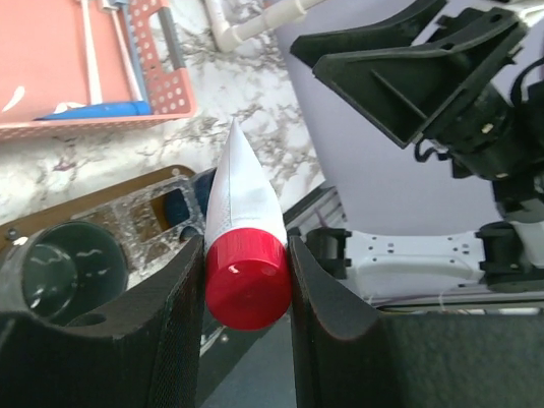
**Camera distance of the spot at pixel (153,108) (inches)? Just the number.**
21

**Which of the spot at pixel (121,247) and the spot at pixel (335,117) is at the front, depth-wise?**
spot at pixel (121,247)

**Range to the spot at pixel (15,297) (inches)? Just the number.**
11

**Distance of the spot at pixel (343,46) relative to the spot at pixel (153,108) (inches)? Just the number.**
13

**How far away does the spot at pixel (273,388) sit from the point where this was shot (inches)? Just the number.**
26

